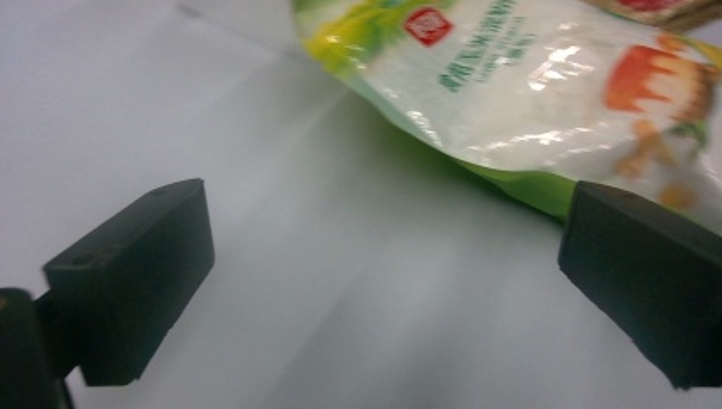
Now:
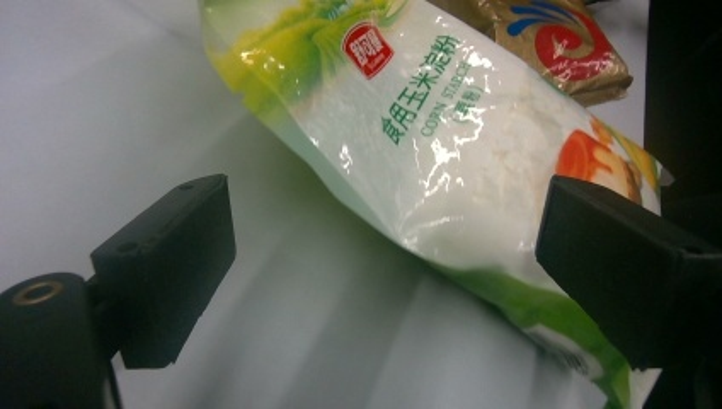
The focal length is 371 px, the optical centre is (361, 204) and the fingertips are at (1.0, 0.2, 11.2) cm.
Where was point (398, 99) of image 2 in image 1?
[455, 60]
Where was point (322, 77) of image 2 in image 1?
[383, 47]
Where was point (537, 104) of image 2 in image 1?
[592, 34]
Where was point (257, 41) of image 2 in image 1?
[332, 29]
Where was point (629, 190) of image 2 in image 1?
[696, 87]
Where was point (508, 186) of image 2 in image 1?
[557, 105]
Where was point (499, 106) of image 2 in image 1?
[552, 44]
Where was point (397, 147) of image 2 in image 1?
[455, 94]
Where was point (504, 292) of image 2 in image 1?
[557, 196]
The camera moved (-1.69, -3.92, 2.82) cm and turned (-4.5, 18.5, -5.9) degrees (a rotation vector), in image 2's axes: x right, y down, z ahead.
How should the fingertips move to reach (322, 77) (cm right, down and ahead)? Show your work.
Same point in image 1: (383, 47)
Lens distortion: small
Corrected for the turn = (383, 47) rotated by (4.5, -18.5, 5.9) degrees = (279, 3)
Shift in y = 3 - 77 = -74 px
Pixels from centre = 3 - 204 = -201 px
Depth = (focal length * move down - pixels from centre * move ahead) / shift = (371 * (-3.92) - (-201) * 2.82) / (-74) = (-1454.32 - (-566.82)) / (-74) = -887.5 / (-74) = 12.0 cm
Right of the camera = (x - centre x) * depth / focal length = (322 - 361) * 12.0 / 371 = -1.3 cm
Down from the camera = (y - centre y) * depth / focal length = (77 - 204) * 12.0 / 371 = -4.1 cm
From the fingertips = (right, down, depth) - fingertips = (-1.3, -4.1, 12.0) - (1.0, 0.2, 11.2) = (-2.3, -4.3, 0.8) cm
Between the fingers? no
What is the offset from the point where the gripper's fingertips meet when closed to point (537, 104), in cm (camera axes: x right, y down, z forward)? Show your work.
Same point in image 1: (592, 34)
Lens distortion: small
Corrected for the turn = (592, 34) rotated by (4.5, -18.5, 5.9) degrees = (470, 40)
Shift in x = 470 - 537 = -67 px
Pixels from centre = 470 - 361 = 109 px
Depth = (focal length * move right - pixels from centre * move ahead) / shift = (371 * (-1.69) - 109 * 2.82) / (-67) = (-626.99 - 307.38) / (-67) = -934.37 / (-67) = 13.9 cm
Right of the camera = (x - centre x) * depth / focal length = (537 - 361) * 13.9 / 371 = 6.6 cm
Down from the camera = (y - centre y) * depth / focal length = (104 - 204) * 13.9 / 371 = -3.7 cm
From the fingertips = (right, down, depth) - fingertips = (6.6, -3.7, 13.9) - (1.0, 0.2, 11.2) = (5.6, -3.9, 2.7) cm
Between the fingers? no
